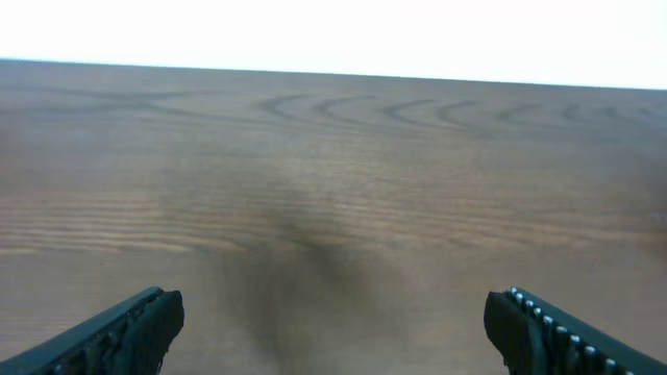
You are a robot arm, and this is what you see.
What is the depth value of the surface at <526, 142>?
About 54.3 cm from the camera.

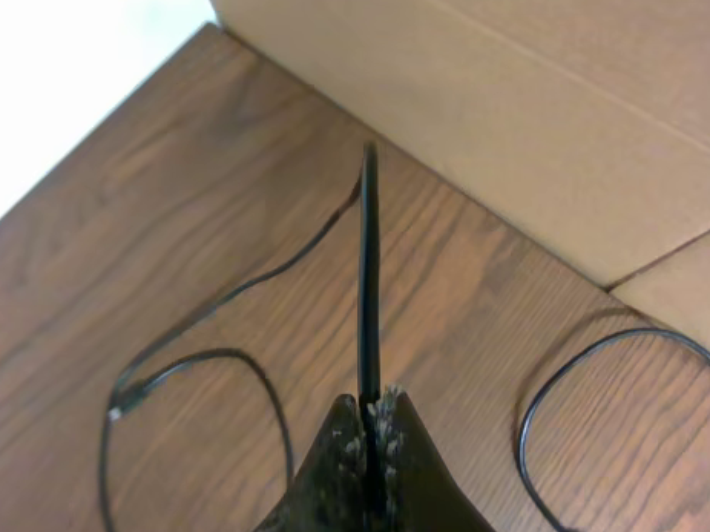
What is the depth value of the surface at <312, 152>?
About 40.0 cm from the camera.

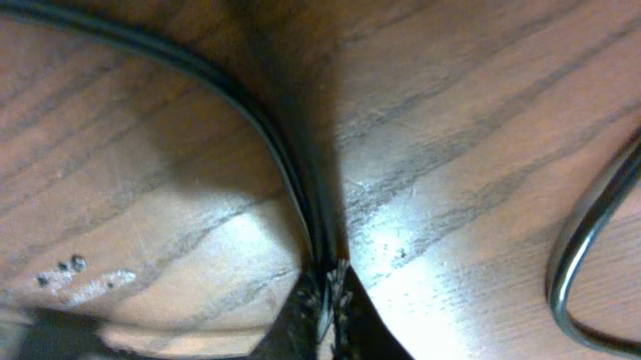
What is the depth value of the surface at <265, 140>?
About 6.8 cm from the camera.

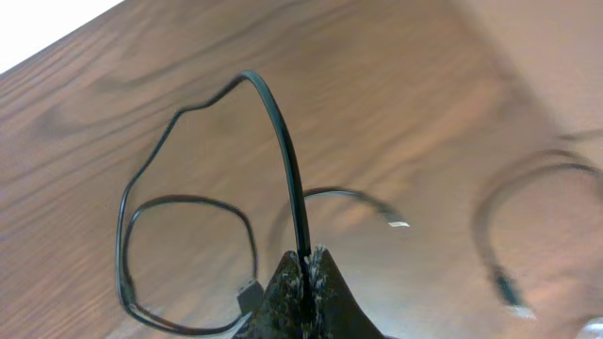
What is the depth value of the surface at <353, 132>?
About 33.1 cm from the camera.

